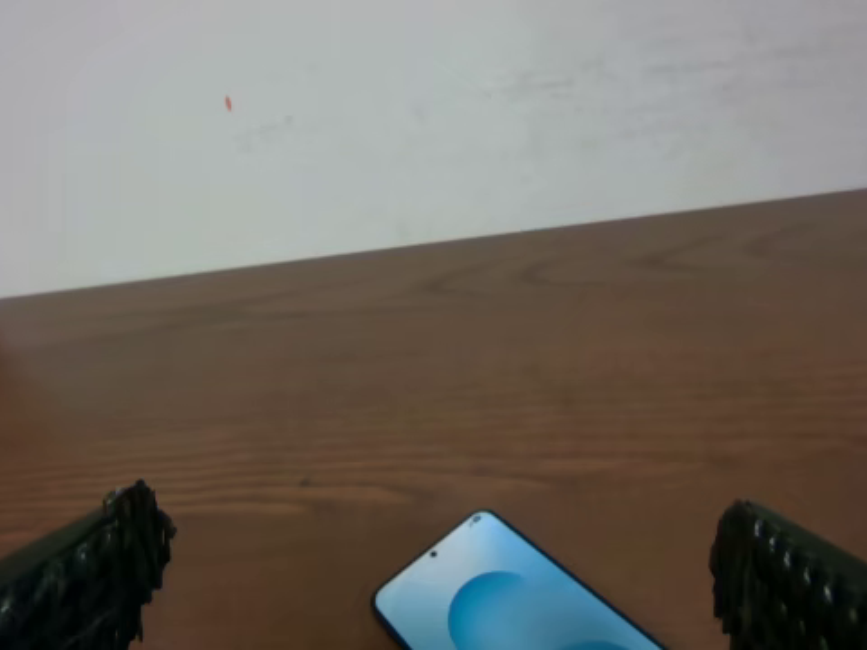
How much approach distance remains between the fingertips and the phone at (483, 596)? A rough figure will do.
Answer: ~0.11 m.
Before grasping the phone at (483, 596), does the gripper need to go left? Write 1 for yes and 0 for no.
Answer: 0
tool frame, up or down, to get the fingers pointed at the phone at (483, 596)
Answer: Down.
